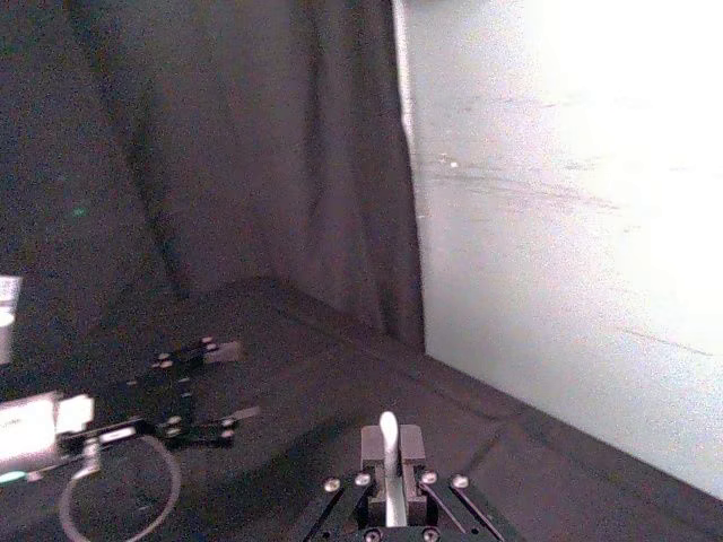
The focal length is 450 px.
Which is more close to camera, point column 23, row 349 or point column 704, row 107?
Point column 704, row 107.

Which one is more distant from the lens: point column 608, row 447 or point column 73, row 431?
Point column 608, row 447.

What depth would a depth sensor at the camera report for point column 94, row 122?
657 mm.

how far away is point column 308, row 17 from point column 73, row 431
703 mm.

